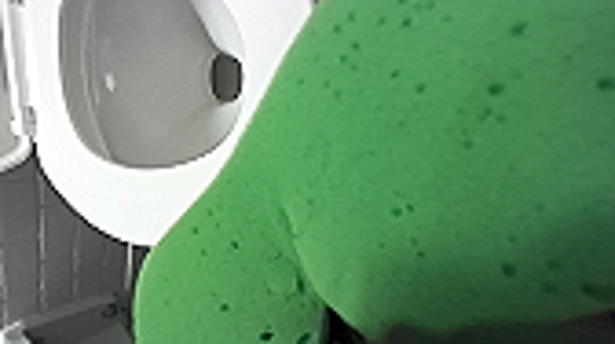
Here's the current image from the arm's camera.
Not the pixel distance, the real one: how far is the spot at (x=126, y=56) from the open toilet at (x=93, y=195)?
22.5 centimetres
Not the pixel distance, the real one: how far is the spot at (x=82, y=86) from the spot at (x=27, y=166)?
44.1 centimetres
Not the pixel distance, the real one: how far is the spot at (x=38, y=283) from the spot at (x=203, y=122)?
69.0 centimetres
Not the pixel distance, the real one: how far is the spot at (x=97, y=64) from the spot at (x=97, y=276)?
75.6 centimetres
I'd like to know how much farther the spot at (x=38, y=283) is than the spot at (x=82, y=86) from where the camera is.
38.9 centimetres
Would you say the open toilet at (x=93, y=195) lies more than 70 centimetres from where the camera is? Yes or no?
no
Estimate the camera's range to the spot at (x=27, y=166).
71.8 centimetres
